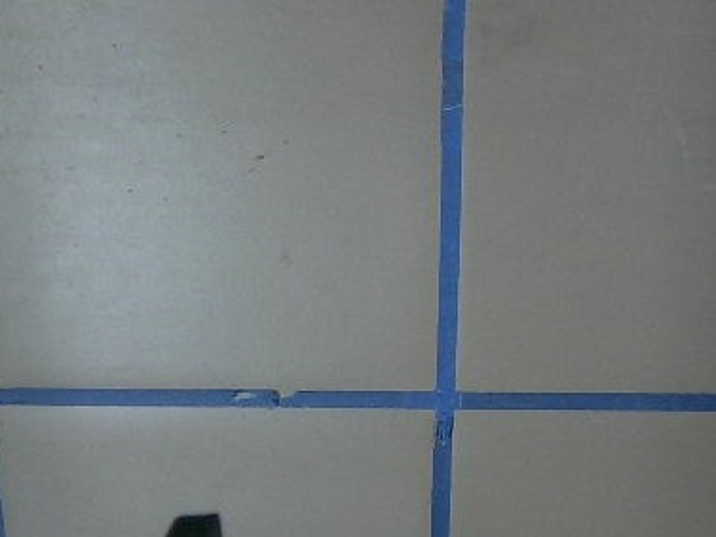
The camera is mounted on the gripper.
the point at (88, 112) compared to the point at (259, 515), nearer ... The point at (88, 112).
the point at (692, 298) depth ... 0.444 meters.
camera depth of the point at (498, 513) ... 0.491 meters.
the point at (688, 272) depth (from camera) ... 0.439 meters.
the point at (259, 515) distance from the point at (88, 112) ... 0.235 meters.
point-to-point distance the point at (585, 219)–the point at (33, 236) ... 0.279 meters.
